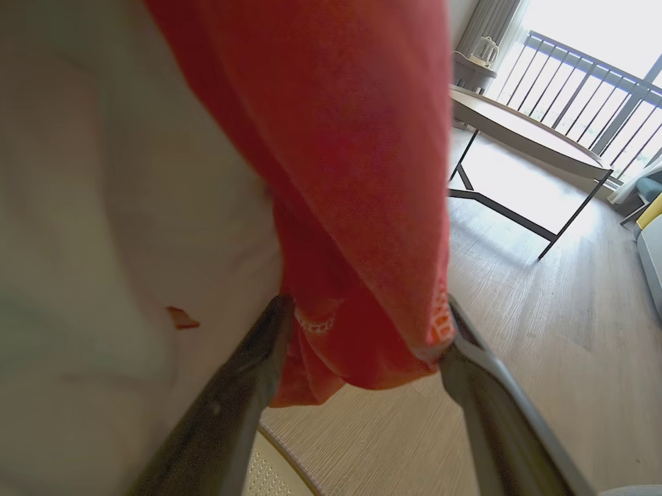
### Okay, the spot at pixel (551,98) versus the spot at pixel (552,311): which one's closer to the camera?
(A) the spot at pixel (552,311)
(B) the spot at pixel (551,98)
A

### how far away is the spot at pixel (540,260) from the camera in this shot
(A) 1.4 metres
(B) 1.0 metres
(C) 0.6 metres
A

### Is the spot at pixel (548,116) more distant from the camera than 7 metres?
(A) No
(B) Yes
A

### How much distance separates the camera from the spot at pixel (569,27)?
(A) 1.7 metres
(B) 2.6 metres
B

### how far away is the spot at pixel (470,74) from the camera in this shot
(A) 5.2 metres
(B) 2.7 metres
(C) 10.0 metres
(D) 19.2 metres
B

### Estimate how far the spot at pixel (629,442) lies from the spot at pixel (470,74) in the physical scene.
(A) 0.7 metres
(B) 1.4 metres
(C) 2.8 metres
C

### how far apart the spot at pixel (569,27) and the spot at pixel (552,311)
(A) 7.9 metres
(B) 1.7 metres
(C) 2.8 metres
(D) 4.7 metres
C

